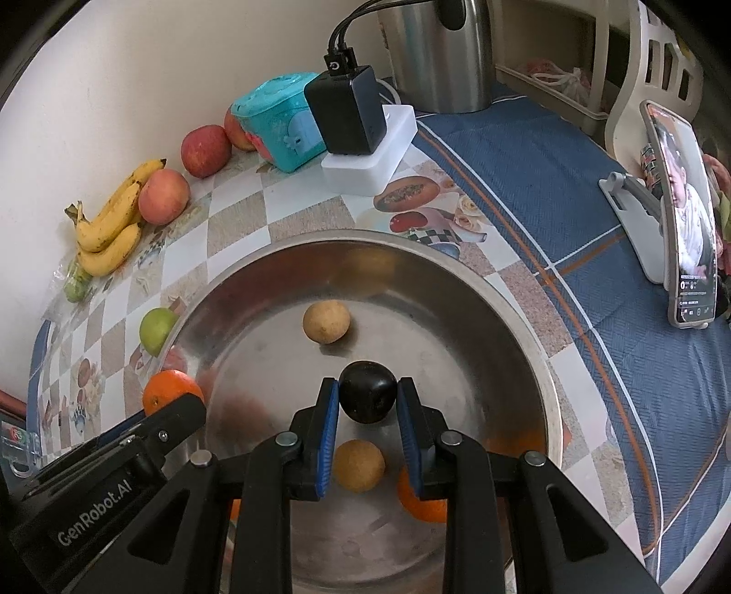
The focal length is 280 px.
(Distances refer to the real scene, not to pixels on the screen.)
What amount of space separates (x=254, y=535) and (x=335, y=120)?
0.21 metres

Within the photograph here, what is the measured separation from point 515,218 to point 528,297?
6.3 centimetres

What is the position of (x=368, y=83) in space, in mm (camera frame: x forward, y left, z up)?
(144, -3, 157)

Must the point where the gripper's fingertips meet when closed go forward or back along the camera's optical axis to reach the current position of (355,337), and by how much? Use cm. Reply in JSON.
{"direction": "forward", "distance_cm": 3.1}

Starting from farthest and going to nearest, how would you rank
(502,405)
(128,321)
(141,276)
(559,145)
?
1. (141,276)
2. (128,321)
3. (559,145)
4. (502,405)

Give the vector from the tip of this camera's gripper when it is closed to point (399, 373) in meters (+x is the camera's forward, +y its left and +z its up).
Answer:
(0.017, -0.017, 0.005)

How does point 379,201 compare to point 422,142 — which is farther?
point 422,142

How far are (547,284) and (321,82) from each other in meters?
0.20

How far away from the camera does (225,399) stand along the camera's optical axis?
0.531 feet

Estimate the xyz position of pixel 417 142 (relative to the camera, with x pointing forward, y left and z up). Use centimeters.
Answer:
(22.7, -5.0, 16.3)

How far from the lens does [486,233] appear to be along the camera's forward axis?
16.9 centimetres

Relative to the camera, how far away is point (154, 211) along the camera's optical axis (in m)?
0.24

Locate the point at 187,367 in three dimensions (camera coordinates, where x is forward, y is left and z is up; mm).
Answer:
(160, 119, -35)

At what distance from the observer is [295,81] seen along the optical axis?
0.18 meters

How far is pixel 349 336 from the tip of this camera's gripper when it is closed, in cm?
4.1

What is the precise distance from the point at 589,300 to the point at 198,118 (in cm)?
50.0

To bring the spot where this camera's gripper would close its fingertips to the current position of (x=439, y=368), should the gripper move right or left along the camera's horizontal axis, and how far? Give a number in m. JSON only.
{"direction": "right", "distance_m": 0.038}

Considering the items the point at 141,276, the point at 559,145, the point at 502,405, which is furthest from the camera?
the point at 141,276

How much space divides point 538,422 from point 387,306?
101mm

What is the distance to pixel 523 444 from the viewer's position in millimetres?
100

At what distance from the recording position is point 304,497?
64 mm

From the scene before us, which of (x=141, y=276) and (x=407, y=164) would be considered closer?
(x=407, y=164)

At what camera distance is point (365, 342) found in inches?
6.20

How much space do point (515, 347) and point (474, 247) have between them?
3.21 inches

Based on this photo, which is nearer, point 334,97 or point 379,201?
point 334,97

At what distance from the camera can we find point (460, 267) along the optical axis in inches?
5.01

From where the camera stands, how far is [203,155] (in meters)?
0.27
